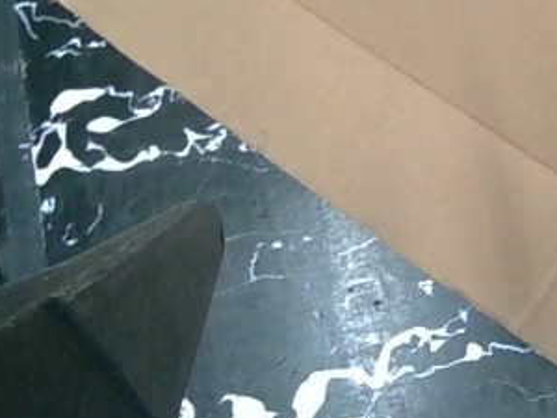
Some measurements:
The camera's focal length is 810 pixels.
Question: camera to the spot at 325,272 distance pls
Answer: 34.5 cm.

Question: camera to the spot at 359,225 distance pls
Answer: 34.1 cm.

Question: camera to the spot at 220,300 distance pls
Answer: 36.0 cm.

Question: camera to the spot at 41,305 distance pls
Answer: 10.3 cm.

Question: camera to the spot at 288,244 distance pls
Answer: 35.1 cm.

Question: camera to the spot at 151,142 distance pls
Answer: 37.5 cm.

